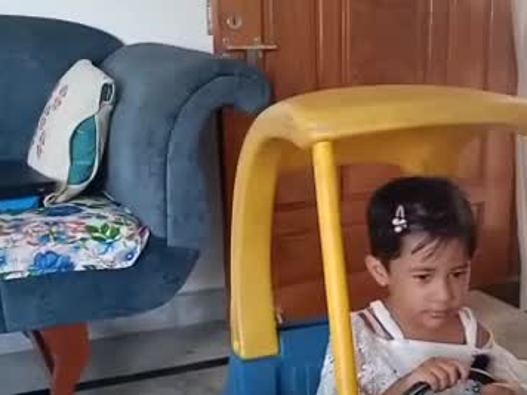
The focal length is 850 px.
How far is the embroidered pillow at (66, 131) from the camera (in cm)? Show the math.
Edges: (92, 63), (45, 205)
Real size ~ 35.3 cm
Apparent size = sqrt((92 - 45)**2 + (205 - 63)**2) = 150 px
Depth = focal length * real size / apparent size = 850 * 35.3 / 150 = 200.0 cm
